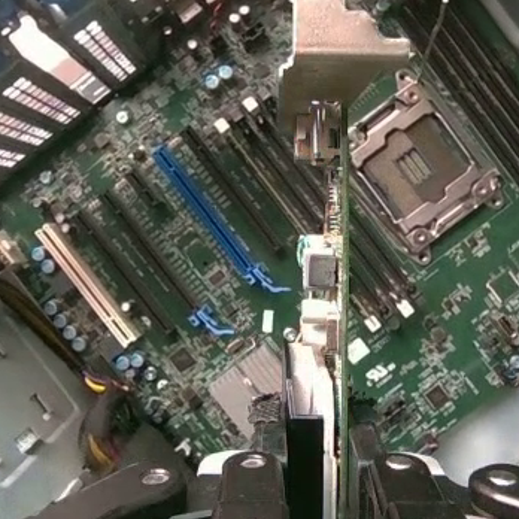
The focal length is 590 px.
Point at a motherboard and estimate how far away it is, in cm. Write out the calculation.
Position in the image: (160, 230)
Edges: (166, 38), (479, 406)
Span in pixels = √((479 − 166)² + (406 − 38)²) = 483 px
Physical span ≈ 29.3 cm
Distance = focal length × physical span ÷ span in pixels = 590 × 29.3 ÷ 483 = 35.8 cm
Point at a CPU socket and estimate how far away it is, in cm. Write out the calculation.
Position in the image: (425, 181)
Edges: (374, 111), (461, 219)
Span in pixels = √((461 − 374)² + (219 − 111)²) = 139 px
Physical span ≈ 8.3 cm
Distance = focal length × physical span ÷ span in pixels = 590 × 8.3 ÷ 139 = 35.2 cm
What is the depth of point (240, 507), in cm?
9.0
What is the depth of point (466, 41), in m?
0.35
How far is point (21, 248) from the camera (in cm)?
35.2
